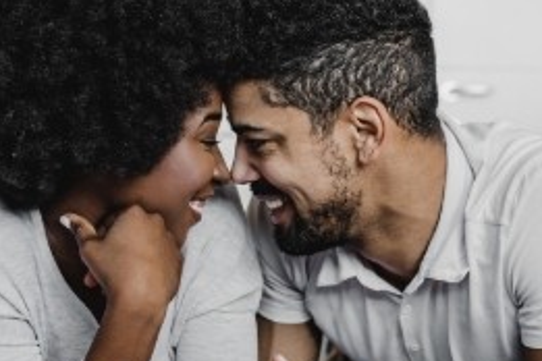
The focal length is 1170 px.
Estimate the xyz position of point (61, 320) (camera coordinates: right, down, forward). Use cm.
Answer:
(-24, 16, 133)

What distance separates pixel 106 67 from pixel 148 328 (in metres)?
0.29

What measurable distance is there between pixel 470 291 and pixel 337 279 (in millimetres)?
188

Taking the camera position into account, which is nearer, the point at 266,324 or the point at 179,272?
the point at 179,272

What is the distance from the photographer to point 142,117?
1274mm

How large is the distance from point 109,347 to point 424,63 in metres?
0.53

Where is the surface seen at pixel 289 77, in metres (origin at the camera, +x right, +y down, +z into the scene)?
(0.02, -0.12, 1.36)

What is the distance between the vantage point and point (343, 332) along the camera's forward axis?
1543 mm

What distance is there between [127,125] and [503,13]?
7.02 feet

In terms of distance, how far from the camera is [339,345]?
157 cm

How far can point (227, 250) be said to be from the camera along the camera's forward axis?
4.62 feet

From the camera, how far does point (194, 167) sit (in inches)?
52.5

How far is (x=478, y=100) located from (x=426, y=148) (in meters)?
1.78

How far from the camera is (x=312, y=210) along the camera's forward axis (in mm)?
1417

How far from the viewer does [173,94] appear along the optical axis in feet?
4.23

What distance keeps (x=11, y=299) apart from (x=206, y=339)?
23cm

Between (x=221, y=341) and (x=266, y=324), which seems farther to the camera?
(x=266, y=324)

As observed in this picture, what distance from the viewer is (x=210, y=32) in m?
1.32

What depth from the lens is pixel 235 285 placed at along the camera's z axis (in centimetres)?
139

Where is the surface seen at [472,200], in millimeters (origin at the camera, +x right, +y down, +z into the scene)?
(242, 24, 1395)
